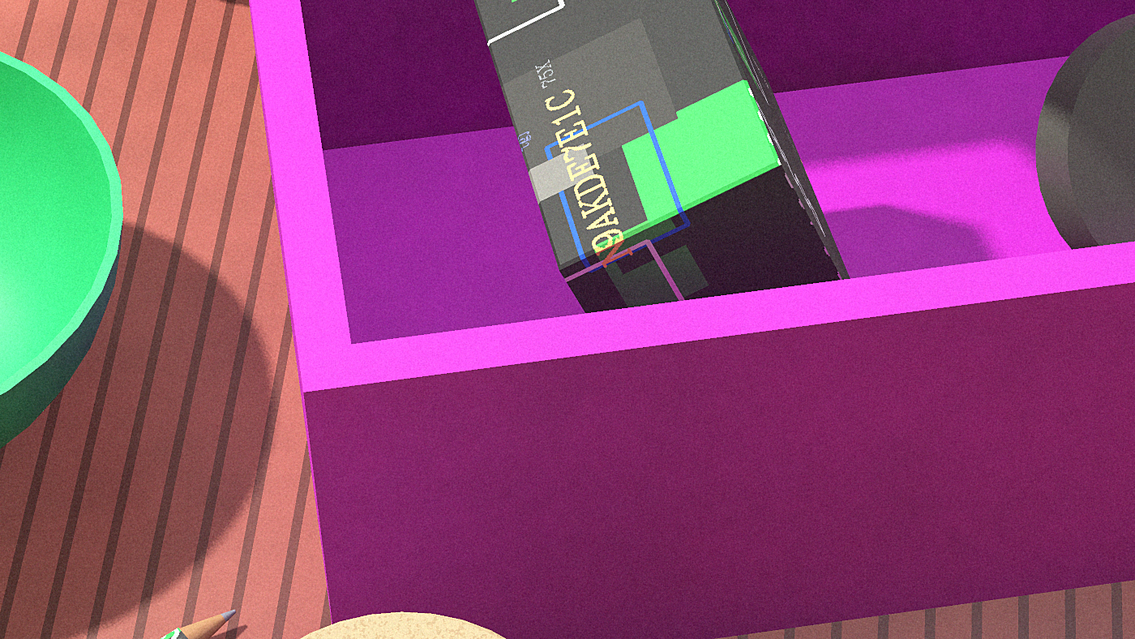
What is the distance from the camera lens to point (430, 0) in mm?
958

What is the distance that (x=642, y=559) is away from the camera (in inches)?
33.59

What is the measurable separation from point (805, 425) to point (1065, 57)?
23.5 cm

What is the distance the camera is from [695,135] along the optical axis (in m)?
0.835

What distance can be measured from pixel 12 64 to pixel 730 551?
246 millimetres

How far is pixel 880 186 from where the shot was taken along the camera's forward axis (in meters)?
0.982

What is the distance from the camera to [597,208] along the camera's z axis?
83.2 centimetres

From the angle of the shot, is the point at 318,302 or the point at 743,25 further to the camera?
the point at 743,25

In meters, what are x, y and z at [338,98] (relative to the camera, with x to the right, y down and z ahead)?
(-0.066, -0.063, 0.981)

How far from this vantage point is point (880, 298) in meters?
0.800

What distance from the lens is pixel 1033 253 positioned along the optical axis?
3.163ft

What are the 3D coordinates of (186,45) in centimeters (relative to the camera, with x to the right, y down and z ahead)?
(-11.4, -8.2, 103.0)

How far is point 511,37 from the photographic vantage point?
0.890m

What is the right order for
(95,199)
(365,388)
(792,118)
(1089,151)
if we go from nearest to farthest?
(365,388) → (1089,151) → (95,199) → (792,118)

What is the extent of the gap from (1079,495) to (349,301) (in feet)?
0.717

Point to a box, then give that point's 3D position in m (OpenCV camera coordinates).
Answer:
(656, 151), at (0.022, -0.041, 0.837)

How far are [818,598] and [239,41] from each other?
10.71 inches

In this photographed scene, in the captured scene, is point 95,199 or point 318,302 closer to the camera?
point 318,302
